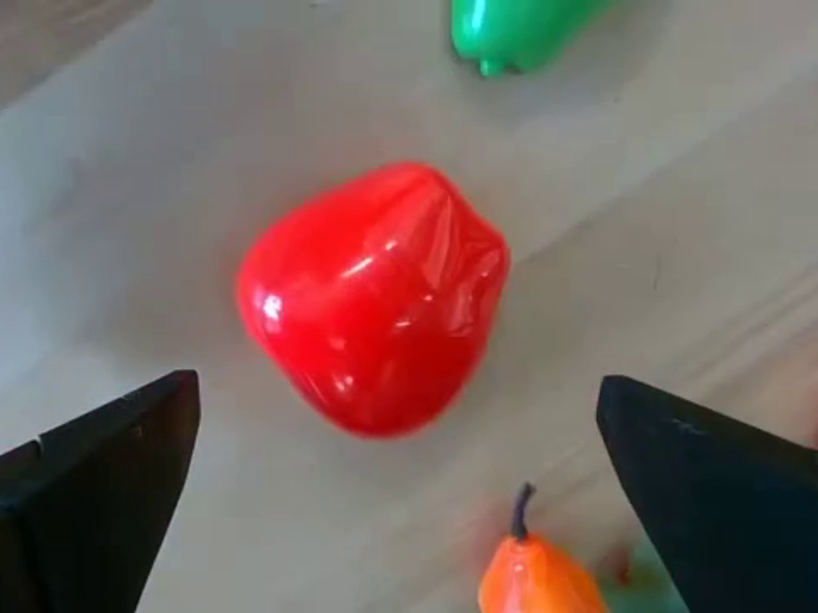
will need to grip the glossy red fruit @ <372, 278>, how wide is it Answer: about 48 millimetres
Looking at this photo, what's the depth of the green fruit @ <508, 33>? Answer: about 105 millimetres
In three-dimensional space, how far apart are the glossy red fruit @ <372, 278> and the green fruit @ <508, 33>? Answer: about 54 millimetres
